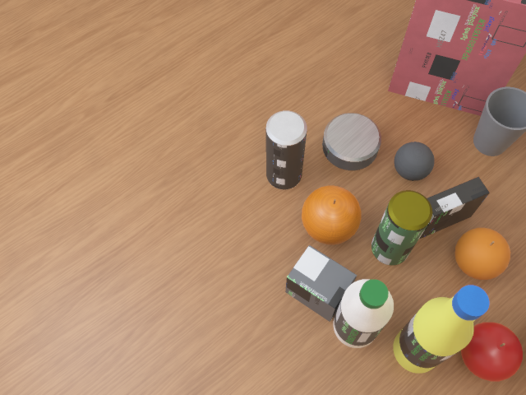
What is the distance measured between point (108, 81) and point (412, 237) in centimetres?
54.8

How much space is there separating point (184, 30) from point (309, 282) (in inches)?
20.03

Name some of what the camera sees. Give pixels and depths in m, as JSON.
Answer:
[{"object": "bottle", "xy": [362, 313], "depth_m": 0.647}, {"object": "can", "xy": [285, 149], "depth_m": 0.745}]

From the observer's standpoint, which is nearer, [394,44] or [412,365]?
[412,365]

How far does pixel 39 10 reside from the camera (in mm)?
1010

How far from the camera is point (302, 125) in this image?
0.744 metres

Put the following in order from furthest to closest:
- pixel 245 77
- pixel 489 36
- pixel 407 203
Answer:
pixel 245 77, pixel 489 36, pixel 407 203

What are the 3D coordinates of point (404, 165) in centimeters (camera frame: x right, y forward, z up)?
(20.1, 82.1, 4.5)

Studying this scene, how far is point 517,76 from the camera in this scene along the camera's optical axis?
0.941 meters

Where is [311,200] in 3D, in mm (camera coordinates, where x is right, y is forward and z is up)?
(65, 775, -4)

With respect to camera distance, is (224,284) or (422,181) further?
(422,181)

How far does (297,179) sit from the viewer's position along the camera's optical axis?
2.754 feet

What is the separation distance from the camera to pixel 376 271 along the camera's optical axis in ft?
2.620

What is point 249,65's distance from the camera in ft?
3.131

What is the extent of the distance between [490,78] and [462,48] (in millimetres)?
70

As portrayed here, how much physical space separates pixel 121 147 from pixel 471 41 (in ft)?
1.729

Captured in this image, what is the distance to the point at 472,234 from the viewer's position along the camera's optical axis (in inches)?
29.99

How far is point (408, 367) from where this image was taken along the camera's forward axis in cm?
72.8
